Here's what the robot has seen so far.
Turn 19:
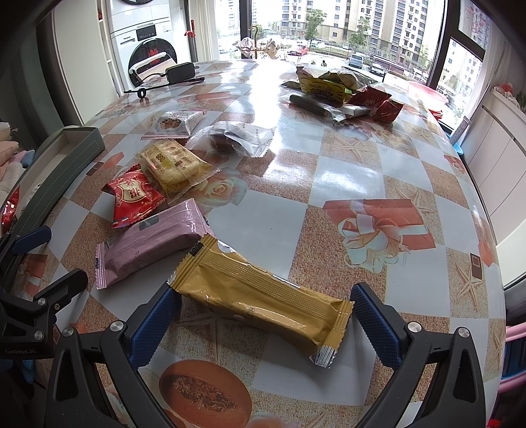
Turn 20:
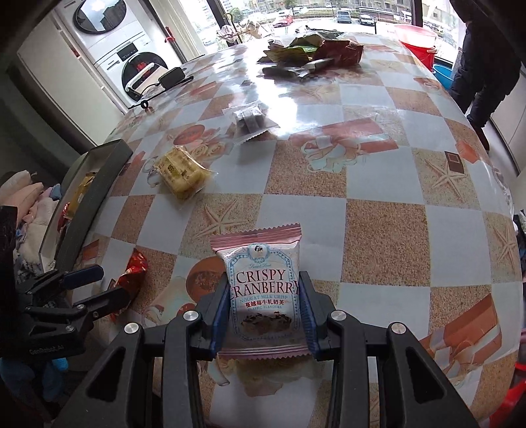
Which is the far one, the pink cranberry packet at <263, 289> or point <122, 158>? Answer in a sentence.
From the camera's viewpoint, the farther of the pink cranberry packet at <263, 289> and point <122, 158> is point <122, 158>.

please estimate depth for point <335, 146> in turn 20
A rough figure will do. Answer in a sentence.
Relative to the camera, point <335, 146> in turn 20 sits at a depth of 17cm.

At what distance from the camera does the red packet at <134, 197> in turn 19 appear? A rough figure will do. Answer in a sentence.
The distance between the camera and the red packet at <134, 197> in turn 19 comes out to 13cm.

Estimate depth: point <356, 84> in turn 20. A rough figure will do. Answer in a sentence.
Point <356, 84> in turn 20 appears at a camera distance of 20cm.

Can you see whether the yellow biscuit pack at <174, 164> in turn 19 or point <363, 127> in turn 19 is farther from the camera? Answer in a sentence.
Of the two, the yellow biscuit pack at <174, 164> in turn 19 and point <363, 127> in turn 19, the farther is point <363, 127> in turn 19.

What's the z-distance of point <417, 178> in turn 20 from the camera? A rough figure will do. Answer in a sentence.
The distance between the lens and point <417, 178> in turn 20 is 13cm.

